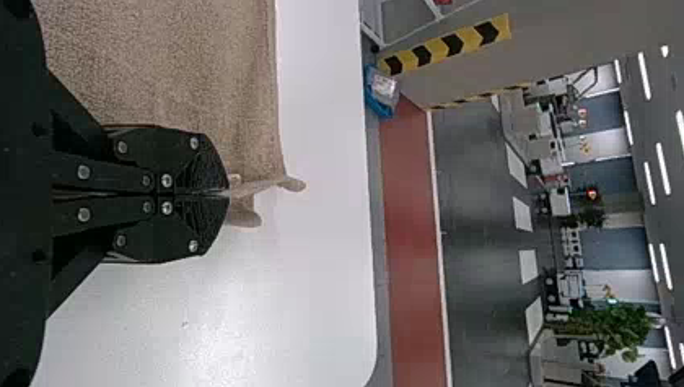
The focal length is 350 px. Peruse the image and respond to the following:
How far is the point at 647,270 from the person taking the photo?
35.826 feet

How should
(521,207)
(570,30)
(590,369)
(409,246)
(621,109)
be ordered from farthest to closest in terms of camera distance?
(621,109) → (521,207) → (590,369) → (409,246) → (570,30)

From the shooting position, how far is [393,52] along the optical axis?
7.203 ft

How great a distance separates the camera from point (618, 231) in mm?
11474

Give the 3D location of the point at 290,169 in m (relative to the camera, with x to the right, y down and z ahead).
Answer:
(-0.044, -0.021, 0.308)

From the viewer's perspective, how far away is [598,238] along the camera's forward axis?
38.491 feet

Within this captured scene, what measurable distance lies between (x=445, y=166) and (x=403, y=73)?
4.277 feet

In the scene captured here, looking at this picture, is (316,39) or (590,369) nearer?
(316,39)

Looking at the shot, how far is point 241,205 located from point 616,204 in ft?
47.03

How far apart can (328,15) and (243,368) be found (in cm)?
35.1

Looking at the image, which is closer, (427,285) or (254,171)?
(254,171)

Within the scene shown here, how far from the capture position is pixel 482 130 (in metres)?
4.79

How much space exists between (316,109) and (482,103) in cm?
526.3

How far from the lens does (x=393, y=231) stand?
223.6cm

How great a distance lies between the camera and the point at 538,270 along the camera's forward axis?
23.548ft

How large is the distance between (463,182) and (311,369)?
364.6 cm

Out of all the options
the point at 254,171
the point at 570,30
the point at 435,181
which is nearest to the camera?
the point at 254,171

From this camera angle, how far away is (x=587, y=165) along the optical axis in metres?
11.51

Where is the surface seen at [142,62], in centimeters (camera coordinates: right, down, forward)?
(-11.6, -7.6, 20.5)

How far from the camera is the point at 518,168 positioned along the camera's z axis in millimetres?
6877

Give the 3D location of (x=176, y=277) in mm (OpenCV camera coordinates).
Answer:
(-103, 52, 222)

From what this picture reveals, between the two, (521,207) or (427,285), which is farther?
(521,207)

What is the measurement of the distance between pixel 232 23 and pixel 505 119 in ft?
22.30
